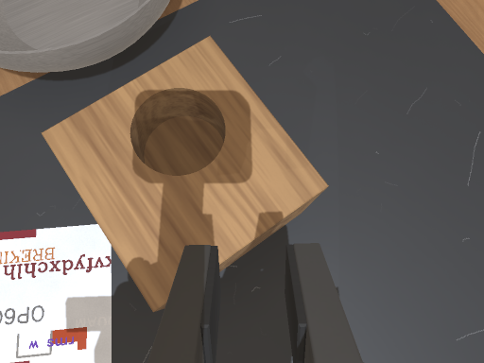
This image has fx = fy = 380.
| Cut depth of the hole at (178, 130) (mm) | 29 mm |
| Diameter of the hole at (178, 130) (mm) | 41 mm |
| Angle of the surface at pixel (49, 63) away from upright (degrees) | 11° |
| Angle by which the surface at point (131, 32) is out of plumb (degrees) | 12° |
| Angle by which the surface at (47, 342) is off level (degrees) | 0° |
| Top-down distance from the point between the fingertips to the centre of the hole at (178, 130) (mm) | 68 mm |
